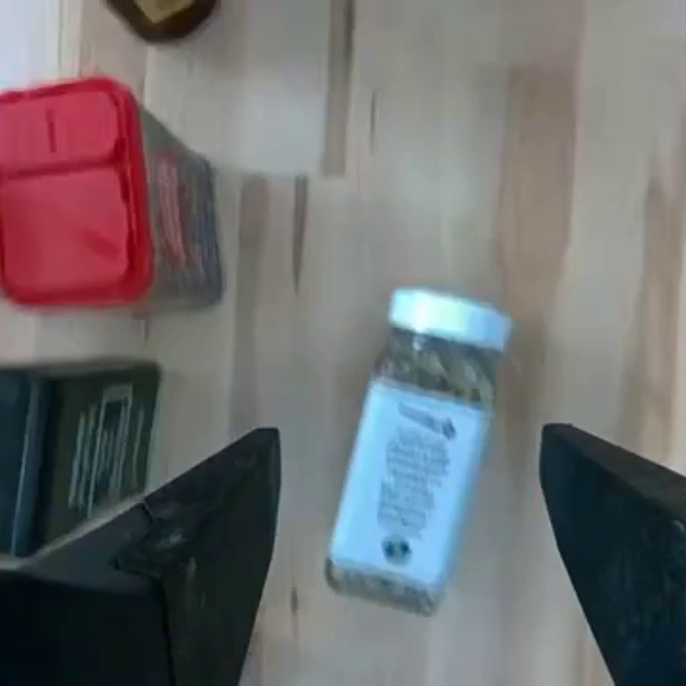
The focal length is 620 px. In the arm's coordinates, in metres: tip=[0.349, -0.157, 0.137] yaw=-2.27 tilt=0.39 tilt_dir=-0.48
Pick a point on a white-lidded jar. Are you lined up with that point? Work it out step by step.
White-lidded jar: at (425, 418)
Spot straight below the gripper: (404, 415)
Offset right in the picture ≈ 0.007 m
Offset up in the picture ≈ -0.001 m
Picture right, in the arm's axes = (cos(yaw), sin(yaw)) = (cos(-2.27), sin(-2.27)) = (-0.644, -0.765)
Picture up, in the arm's axes = (-sin(yaw), cos(yaw)) = (0.765, -0.644)
Move = offset right × picture right + offset up × picture up = 0.007 × (-0.644, -0.765) + (-0.001) × (0.765, -0.644) = (-0.005, -0.005) m
Target = tip + move = (0.349, -0.157) + (-0.005, -0.005) = (0.344, -0.162) m
Length of the move = √((-0.005)² + (-0.005)²) = 0.007 m
Lined up (within 0.02 m)? 0.007 < 0.02, so yes
